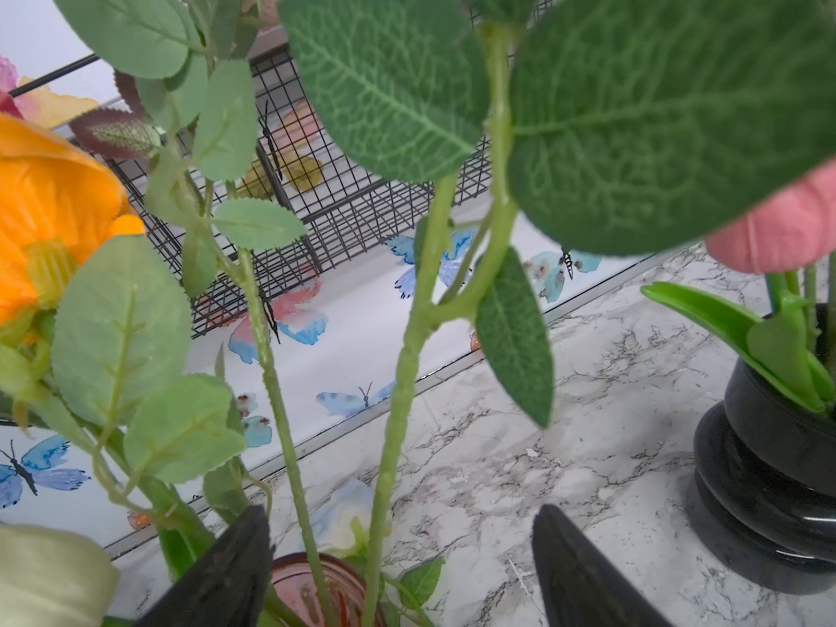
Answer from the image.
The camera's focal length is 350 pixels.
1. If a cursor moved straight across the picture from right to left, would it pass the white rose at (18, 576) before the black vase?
no
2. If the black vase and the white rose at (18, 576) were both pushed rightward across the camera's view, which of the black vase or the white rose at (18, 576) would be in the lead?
the black vase
